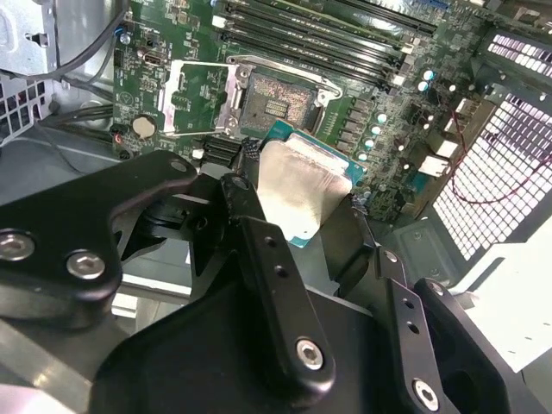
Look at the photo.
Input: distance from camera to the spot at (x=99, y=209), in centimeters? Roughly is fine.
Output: Approx. 7 centimeters
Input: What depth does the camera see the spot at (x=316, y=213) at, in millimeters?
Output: Approx. 150 millimeters
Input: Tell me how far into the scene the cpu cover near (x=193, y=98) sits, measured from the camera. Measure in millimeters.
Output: Approx. 304 millimeters
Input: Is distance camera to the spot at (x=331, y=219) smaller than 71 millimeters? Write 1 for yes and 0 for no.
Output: 0
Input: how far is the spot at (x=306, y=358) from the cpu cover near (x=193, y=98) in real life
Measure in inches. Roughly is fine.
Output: Approx. 11 inches
